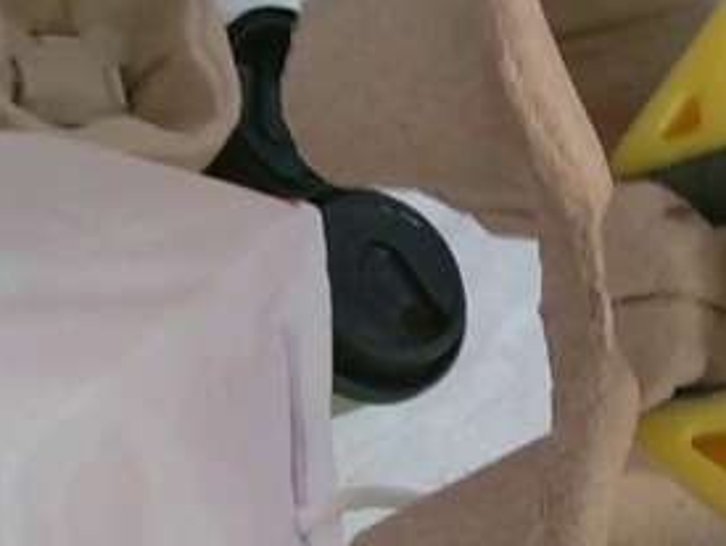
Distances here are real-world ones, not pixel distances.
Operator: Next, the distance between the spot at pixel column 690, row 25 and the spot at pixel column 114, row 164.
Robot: ~99 mm
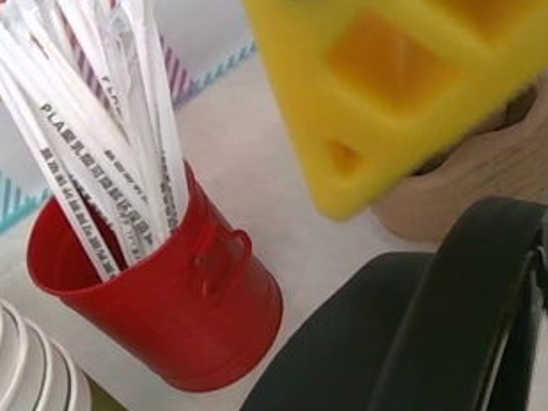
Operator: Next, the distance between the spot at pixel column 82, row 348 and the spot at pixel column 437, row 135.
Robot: ~436 mm
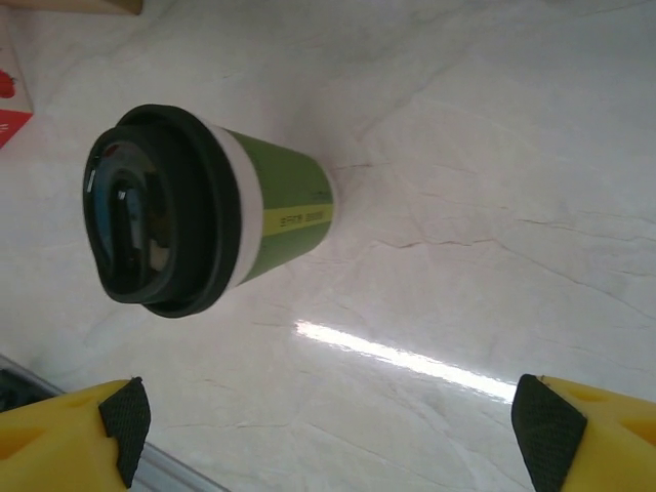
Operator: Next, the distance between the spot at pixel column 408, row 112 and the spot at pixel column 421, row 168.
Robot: ~33 mm
